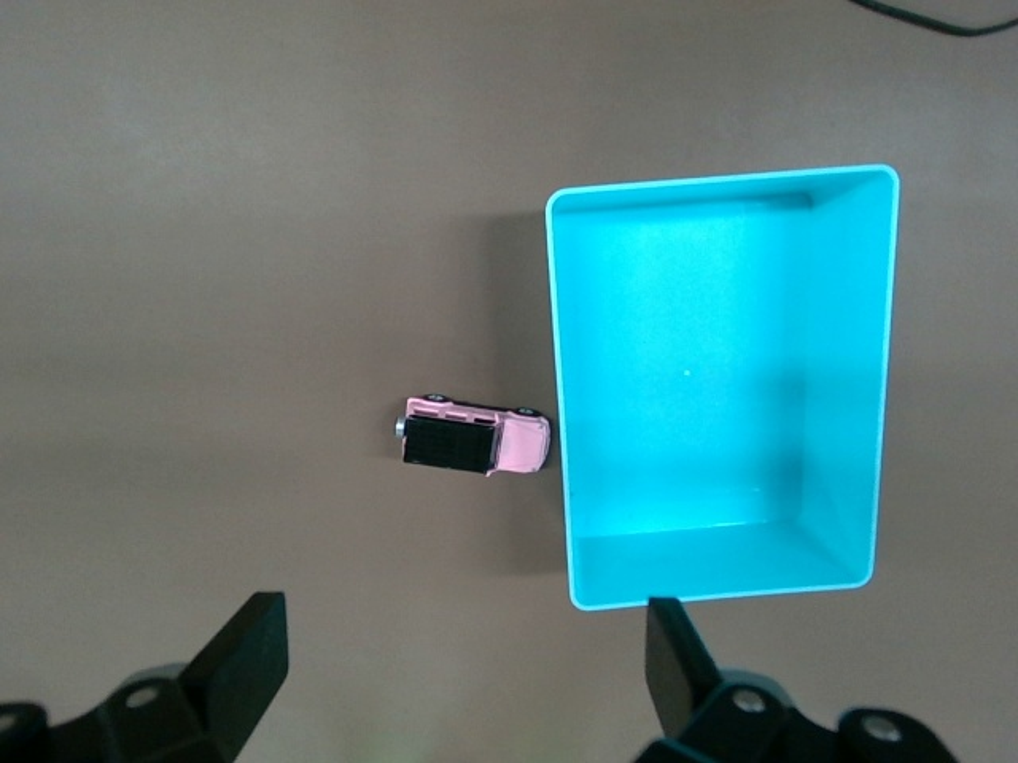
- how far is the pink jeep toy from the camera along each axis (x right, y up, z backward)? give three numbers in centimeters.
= (-5.3, -4.0, -50.6)
